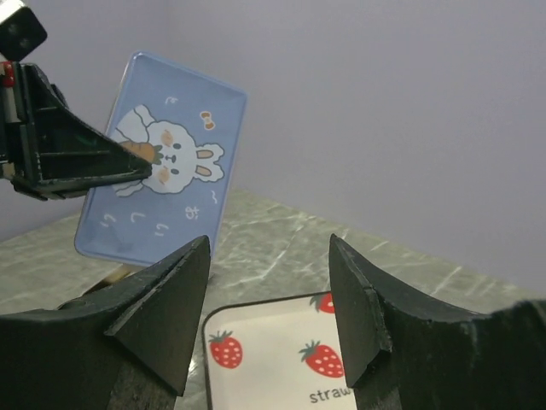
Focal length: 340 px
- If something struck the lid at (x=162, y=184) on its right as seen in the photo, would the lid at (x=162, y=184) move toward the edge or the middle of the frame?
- the edge
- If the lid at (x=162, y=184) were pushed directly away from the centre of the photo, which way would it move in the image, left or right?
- left
